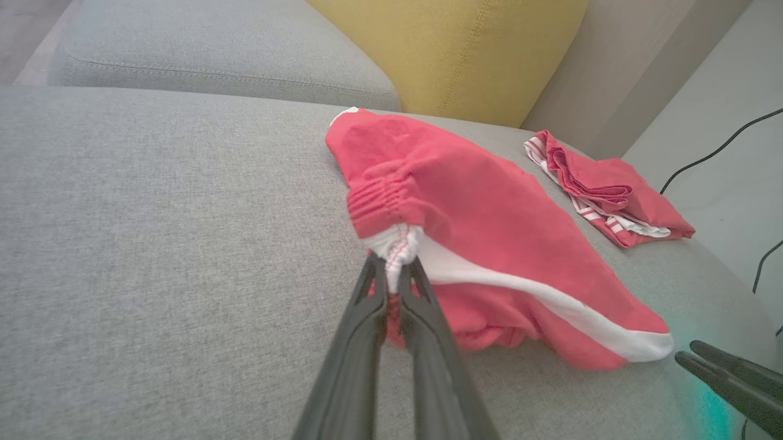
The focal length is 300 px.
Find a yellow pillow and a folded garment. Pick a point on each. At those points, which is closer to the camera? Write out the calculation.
Yellow pillow: pixel (452, 49), depth ~ 56.0 cm
Folded garment: pixel (605, 189), depth ~ 32.4 cm
Comparison: 32.4 < 56.0
Answer: folded garment
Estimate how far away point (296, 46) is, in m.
0.53
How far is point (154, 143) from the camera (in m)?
0.21
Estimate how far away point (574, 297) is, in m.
0.16
